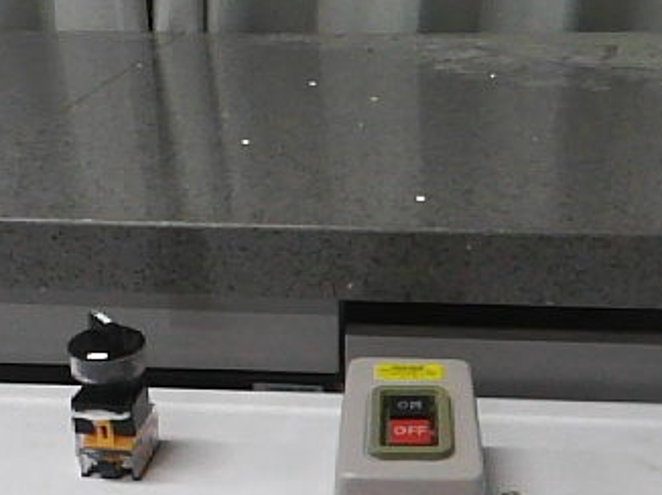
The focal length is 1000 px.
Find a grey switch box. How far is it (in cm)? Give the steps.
Pixel: (415, 463)
Edge pixels: (336, 468), (486, 468)
Apparent span = 486 - 336 = 150 px
Actual span ≈ 5.7 cm
Depth = focal length × actual span / apparent span = 1000 × 5.7 / 150 = 38.0 cm
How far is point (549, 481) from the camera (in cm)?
45.9
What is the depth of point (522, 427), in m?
0.505
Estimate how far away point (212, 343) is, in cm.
53.9
